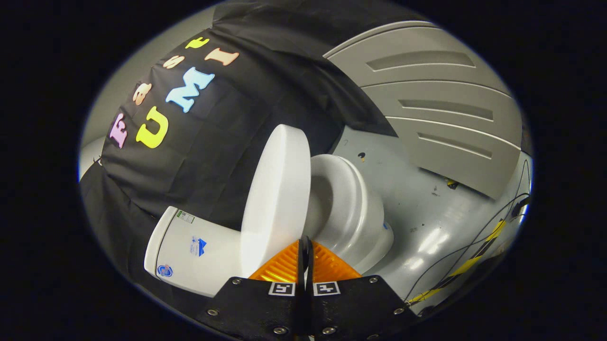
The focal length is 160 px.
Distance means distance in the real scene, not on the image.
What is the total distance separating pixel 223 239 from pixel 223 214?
686mm

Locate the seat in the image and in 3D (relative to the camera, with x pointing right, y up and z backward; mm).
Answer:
[353,203], at (67, -47, -222)

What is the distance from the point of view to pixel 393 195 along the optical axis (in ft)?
1.864

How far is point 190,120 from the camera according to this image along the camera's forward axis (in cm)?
77.8

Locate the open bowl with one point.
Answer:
[322,199]

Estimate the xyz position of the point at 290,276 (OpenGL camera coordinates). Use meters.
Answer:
(-0.012, -0.074, -0.080)

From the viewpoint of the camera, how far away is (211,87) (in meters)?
0.757

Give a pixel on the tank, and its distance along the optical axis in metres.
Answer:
[190,248], 0.299 metres

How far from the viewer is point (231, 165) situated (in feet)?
3.150

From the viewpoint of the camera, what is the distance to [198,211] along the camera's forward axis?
3.021 ft

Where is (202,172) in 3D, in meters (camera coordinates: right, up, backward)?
(-0.725, 0.040, -0.894)

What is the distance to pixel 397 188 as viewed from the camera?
0.567 meters

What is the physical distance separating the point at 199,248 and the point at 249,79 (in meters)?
1.152

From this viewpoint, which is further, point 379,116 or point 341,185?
point 379,116

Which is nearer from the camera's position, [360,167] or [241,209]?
[360,167]

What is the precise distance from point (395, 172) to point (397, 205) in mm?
179

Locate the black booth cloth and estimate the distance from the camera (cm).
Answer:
(228, 142), 91.4 cm

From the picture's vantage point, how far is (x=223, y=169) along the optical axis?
3.110 feet

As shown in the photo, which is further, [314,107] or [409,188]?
[314,107]

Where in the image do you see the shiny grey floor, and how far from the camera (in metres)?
(422,213), 0.438 metres

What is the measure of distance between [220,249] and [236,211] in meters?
0.721

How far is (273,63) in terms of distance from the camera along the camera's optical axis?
0.806 m
